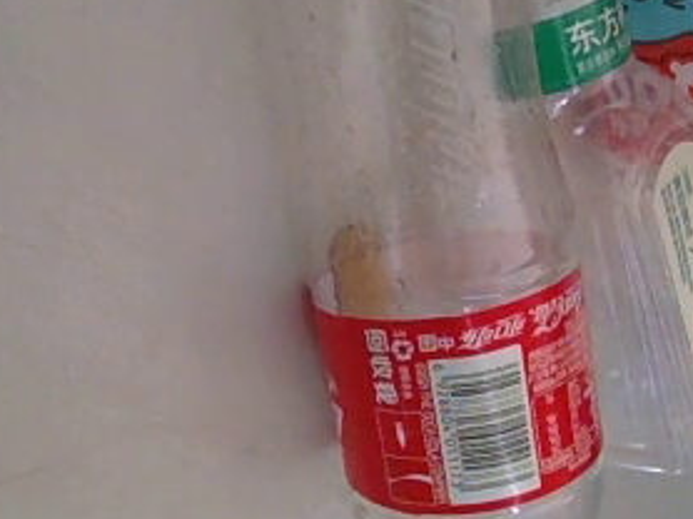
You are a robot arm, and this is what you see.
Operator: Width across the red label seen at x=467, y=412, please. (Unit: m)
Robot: 0.057 metres
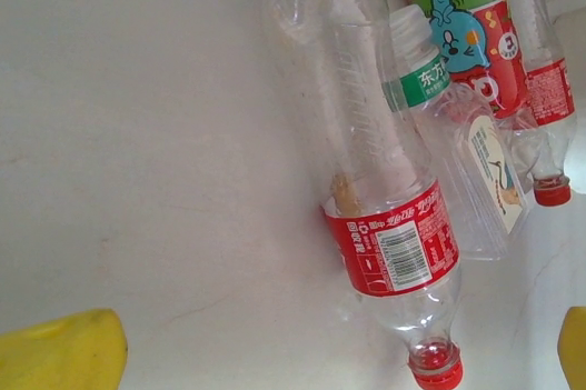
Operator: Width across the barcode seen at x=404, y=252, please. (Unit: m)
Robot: 0.019 metres
